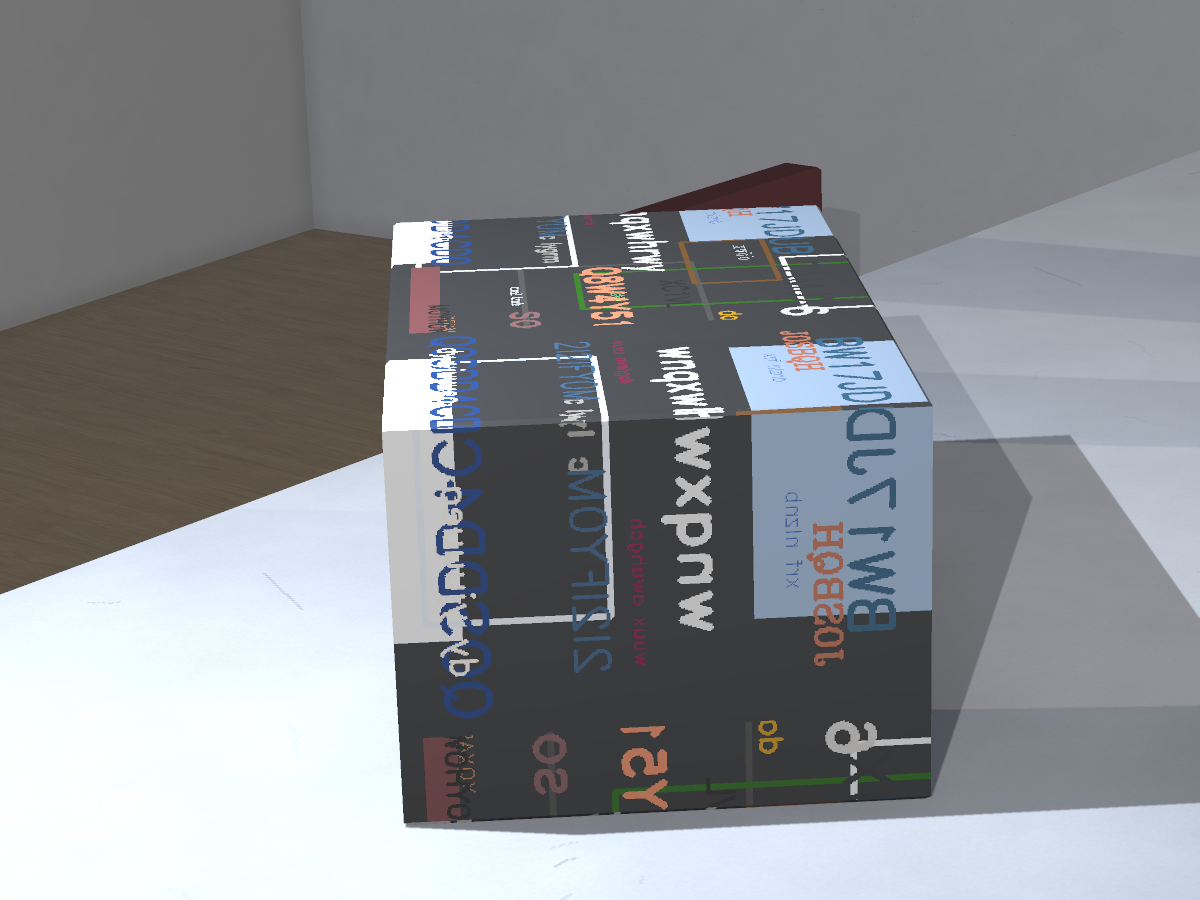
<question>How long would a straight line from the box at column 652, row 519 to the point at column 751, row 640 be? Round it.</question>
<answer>3 cm</answer>
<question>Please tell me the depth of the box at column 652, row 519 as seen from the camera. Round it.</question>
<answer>49 cm</answer>
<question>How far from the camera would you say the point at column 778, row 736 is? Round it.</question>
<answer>50 cm</answer>
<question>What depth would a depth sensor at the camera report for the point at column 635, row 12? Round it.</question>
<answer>435 cm</answer>
